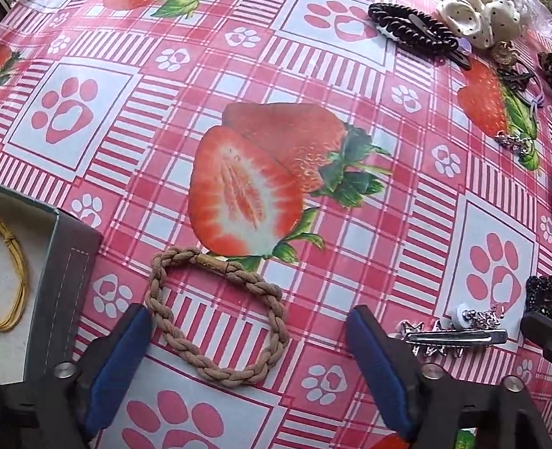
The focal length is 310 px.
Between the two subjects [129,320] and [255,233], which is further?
[255,233]

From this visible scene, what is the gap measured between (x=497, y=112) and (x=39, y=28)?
349mm

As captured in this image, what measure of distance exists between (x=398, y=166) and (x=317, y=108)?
4.9 cm

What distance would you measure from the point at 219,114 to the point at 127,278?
8.6 centimetres

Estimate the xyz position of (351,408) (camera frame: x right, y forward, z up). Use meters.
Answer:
(0.034, 0.114, -0.079)

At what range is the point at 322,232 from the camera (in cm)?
13.0

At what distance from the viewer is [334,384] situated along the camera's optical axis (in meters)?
0.116

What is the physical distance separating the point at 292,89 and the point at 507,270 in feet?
0.505

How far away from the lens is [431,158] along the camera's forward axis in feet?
0.476

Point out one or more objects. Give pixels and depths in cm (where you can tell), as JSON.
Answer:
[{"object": "grey box", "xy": [71, 255], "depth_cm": 9.6}, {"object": "tan braided bracelet", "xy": [218, 315]}, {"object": "yellow cord bracelet", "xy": [1, 280]}]

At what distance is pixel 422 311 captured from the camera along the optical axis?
12.6 cm

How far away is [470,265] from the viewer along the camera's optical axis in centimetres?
13.4

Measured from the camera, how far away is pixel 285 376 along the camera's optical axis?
0.114 metres

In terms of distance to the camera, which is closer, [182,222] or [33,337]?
[33,337]

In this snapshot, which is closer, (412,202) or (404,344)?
(404,344)

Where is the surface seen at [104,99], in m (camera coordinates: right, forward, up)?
(-0.091, 0.137, 0.068)

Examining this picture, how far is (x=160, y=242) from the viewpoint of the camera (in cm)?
12.3

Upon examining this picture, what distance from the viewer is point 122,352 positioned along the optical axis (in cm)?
8.1
